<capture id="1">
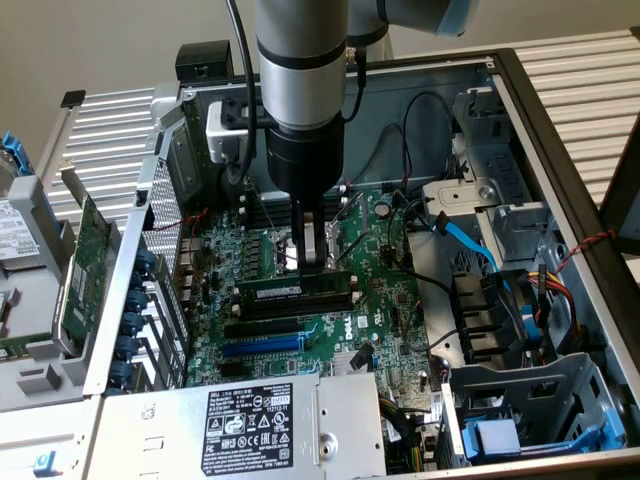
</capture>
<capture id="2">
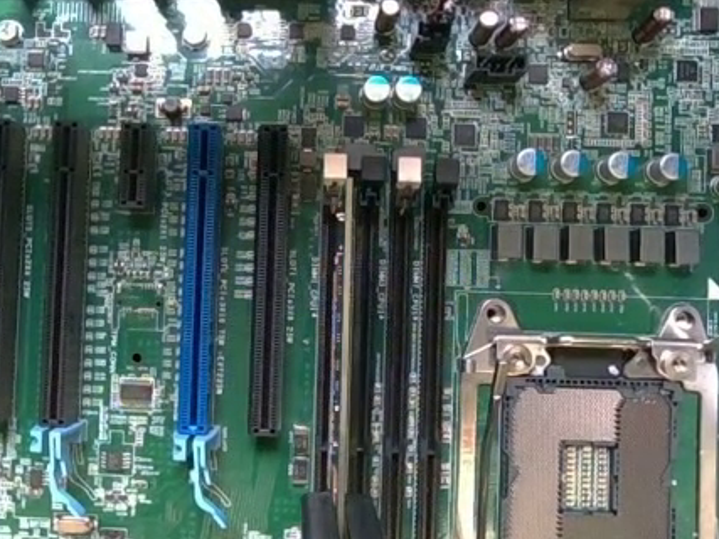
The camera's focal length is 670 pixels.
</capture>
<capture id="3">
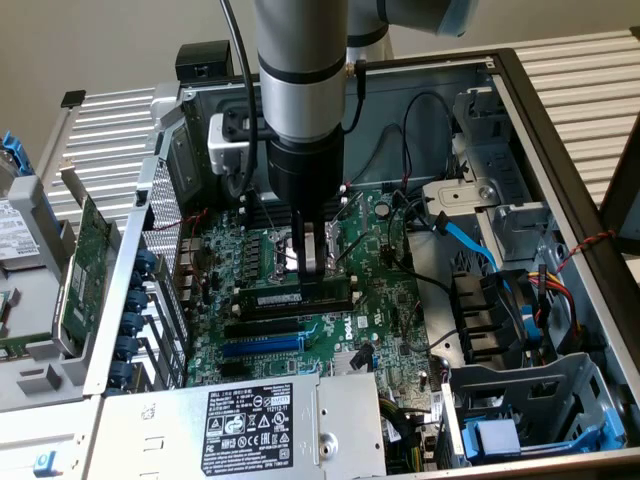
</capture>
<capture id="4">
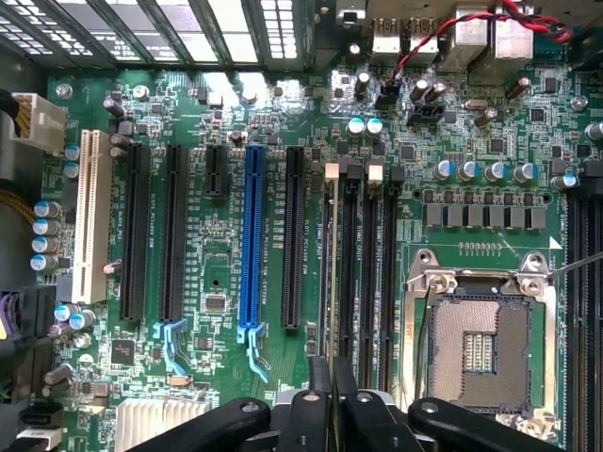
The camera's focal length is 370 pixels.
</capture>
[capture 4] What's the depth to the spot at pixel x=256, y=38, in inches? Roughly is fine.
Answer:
About 7 inches from the camera.
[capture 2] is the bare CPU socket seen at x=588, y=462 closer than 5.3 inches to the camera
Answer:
no
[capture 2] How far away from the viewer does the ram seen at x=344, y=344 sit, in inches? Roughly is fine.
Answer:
Maybe 8 inches.
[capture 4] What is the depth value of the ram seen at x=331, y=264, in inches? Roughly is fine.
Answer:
I'd estimate 7 inches.
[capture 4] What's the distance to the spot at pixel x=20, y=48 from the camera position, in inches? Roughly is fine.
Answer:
It's 7 inches away.
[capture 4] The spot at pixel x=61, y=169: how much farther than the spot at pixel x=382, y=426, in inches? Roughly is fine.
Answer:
4 inches, approximately.
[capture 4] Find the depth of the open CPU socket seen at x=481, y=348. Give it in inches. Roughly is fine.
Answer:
About 7 inches from the camera.
